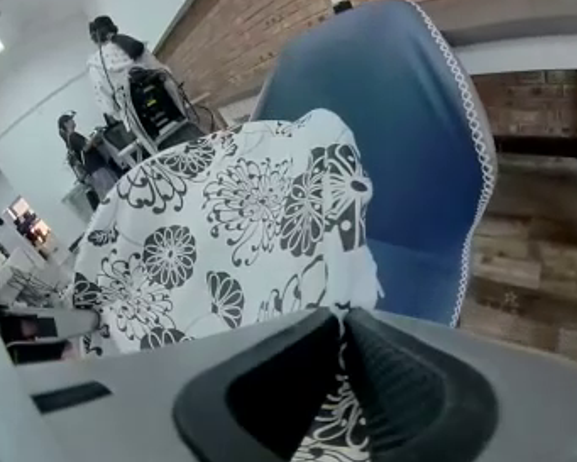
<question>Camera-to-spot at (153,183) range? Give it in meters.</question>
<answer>0.22</answer>
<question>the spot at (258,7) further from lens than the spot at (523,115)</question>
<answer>Yes.</answer>
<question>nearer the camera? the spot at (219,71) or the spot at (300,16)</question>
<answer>spot at (300,16)</answer>
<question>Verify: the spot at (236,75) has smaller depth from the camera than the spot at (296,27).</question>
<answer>No.</answer>
